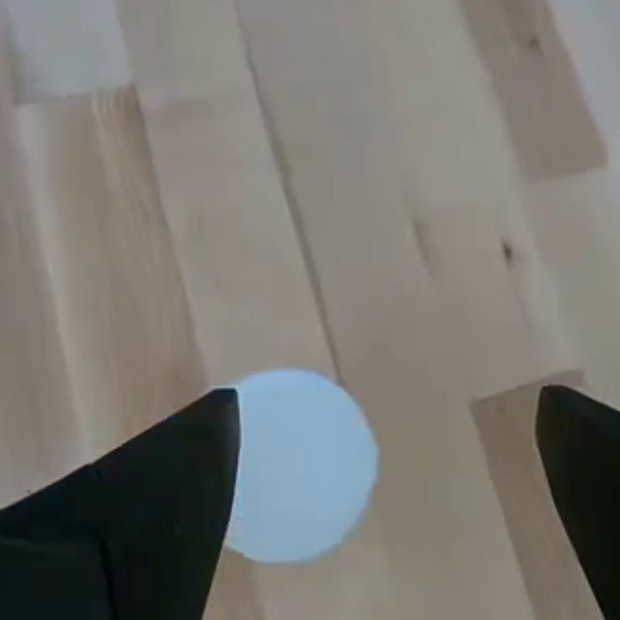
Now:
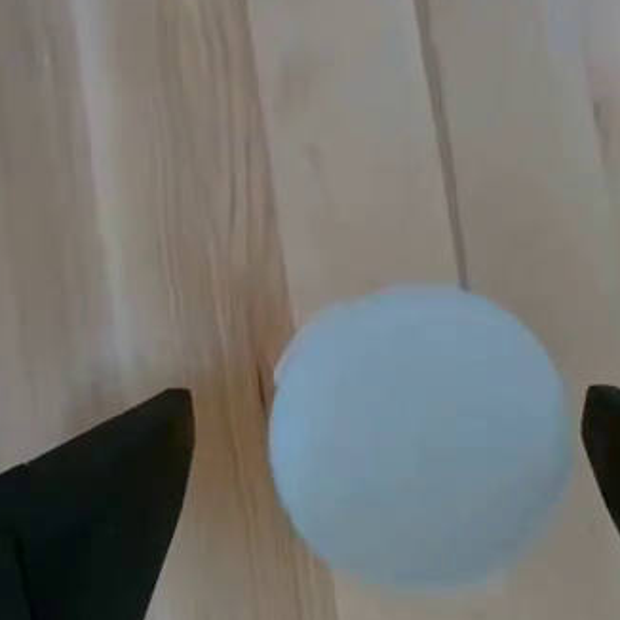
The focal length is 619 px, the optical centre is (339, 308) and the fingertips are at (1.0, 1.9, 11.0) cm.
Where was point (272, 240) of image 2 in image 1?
[192, 342]
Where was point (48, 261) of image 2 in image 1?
[25, 382]
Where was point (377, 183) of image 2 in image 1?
[263, 295]
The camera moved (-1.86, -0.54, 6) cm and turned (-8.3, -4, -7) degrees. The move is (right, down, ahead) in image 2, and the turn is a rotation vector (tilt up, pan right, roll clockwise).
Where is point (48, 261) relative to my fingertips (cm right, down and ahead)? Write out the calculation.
Match in image 1: (25, 382)
Lens distortion: small
Without the rotation = (25, 382) rotated by (8.3, 4, 7) degrees = (77, 256)
Shift in x = 77 − 48 = 29 px
Pixels from centre = 77 − 339 = -262 px
Depth = (focal length × move right − pixels from centre × move ahead) / shift = (619 × (-1.86) − (-262) × 6) / 29 = (-1151.34 − (-1572)) / 29 = 420.66 / 29 = 14.5 cm
Right of the camera = (x − centre x) × depth / focal length = (48 − 339) × 14.5 / 619 = -6.8 cm
Down from the camera = (y − centre y) × depth / focal length = (261 − 308) × 14.5 / 619 = -1.1 cm
Offset = (right, down, depth) − fingertips = (-6.8, -1.1, 14.5) − (1.0, 1.9, 11.0) = (-7.8, -3.0, 3.5) cm
Between the fingers? no
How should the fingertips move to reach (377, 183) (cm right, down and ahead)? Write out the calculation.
Match in image 1: (263, 295)
Lens distortion: small
Without the rotation = (263, 295) rotated by (8.3, 4, 7) degrees = (313, 198)
Shift in x = 313 − 377 = -64 px
Pixels from centre = 313 − 339 = -26 px
Depth = (focal length × move right − pixels from centre × move ahead) / shift = (619 × (-1.86) − (-26) × 6) / (-64) = (-1151.34 − (-156)) / (-64) = -995.34 / (-64) = 15.6 cm
Right of the camera = (x − centre x) × depth / focal length = (377 − 339) × 15.6 / 619 = 1.0 cm
Down from the camera = (y − centre y) × depth / focal length = (183 − 308) × 15.6 / 619 = -3.2 cm
Offset = (right, down, depth) − fingertips = (1.0, -3.2, 15.6) − (1.0, 1.9, 11.0) = (0.0, -5.1, 4.6) cm
Between the fingers? no
